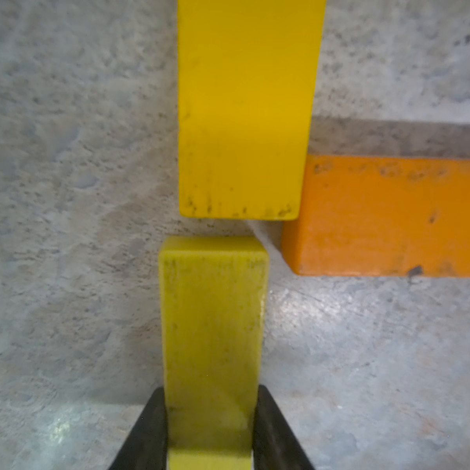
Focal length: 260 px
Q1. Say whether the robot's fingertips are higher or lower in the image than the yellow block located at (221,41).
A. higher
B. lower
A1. B

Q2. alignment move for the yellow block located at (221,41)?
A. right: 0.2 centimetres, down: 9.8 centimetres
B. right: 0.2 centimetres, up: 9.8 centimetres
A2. B

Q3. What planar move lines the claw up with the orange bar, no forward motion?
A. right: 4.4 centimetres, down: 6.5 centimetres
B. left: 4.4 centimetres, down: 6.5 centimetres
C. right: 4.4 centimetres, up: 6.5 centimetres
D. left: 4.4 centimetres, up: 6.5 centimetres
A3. C

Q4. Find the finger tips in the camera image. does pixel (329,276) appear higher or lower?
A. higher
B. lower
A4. A

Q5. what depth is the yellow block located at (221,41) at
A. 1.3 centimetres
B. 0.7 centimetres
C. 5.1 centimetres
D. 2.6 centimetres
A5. C

